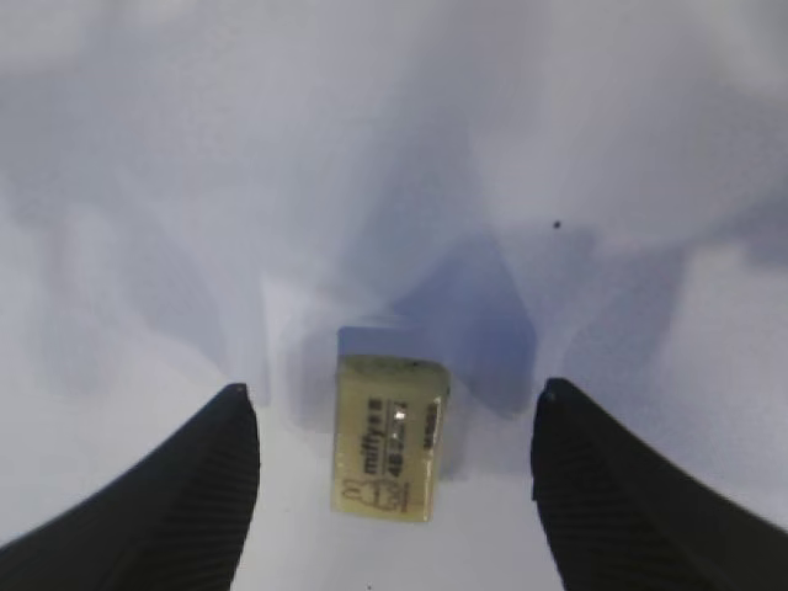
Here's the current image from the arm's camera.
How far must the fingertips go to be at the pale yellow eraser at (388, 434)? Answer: The fingertips are 0.3 in from the pale yellow eraser at (388, 434).
